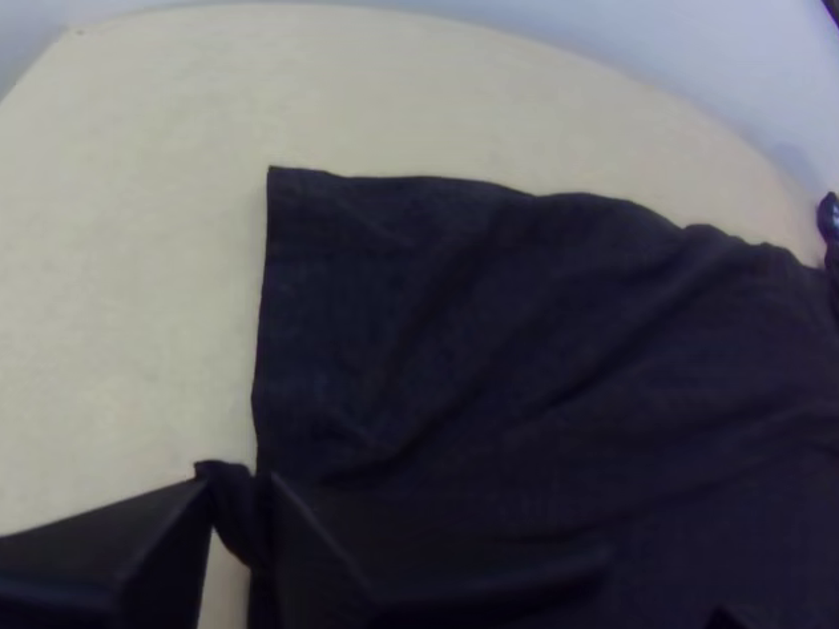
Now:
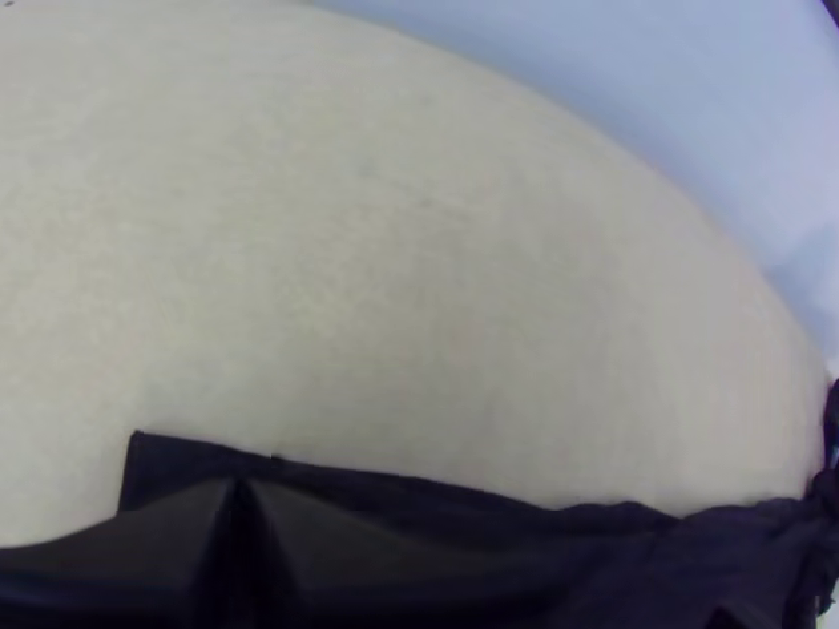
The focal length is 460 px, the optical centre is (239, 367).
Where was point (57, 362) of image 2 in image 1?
[203, 162]
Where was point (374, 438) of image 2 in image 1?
[425, 168]
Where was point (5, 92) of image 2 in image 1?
[108, 68]
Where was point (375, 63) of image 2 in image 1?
[354, 22]
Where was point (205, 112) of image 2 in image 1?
[257, 55]
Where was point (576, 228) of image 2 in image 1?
[519, 80]
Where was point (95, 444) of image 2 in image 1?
[242, 192]
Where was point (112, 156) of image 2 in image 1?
[205, 79]
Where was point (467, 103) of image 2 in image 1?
[421, 32]
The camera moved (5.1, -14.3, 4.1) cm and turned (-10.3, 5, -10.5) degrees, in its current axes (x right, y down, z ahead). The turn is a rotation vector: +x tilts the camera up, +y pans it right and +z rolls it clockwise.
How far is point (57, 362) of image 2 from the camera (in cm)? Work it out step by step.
Same point in image 1: (203, 162)
Lens distortion: too large to triangulate
Depth ≈ 15.4 cm
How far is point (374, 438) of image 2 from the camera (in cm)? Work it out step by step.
Same point in image 1: (425, 168)
Lens distortion: too large to triangulate
Depth ≈ 15.2 cm
